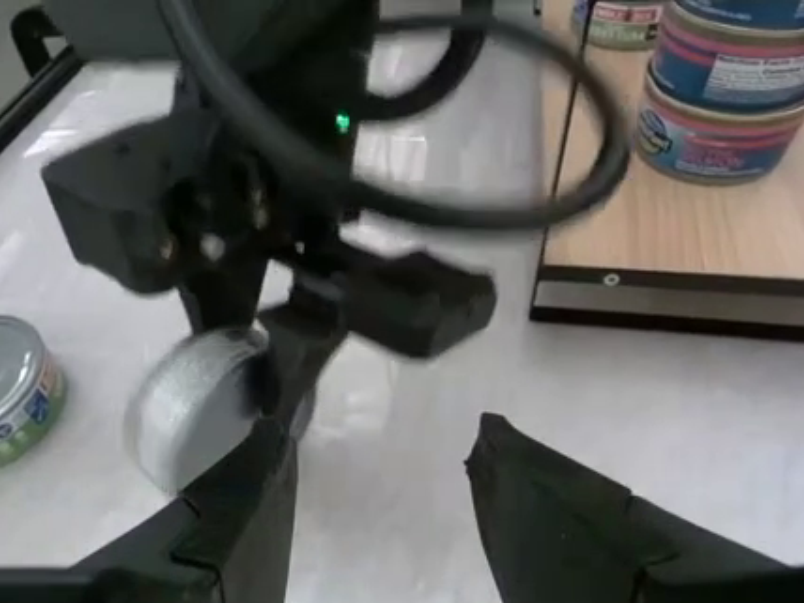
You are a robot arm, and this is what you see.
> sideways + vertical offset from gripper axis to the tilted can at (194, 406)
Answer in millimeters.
You'd move 59mm left and 43mm down.
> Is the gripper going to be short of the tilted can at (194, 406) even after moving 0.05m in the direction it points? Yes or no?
yes
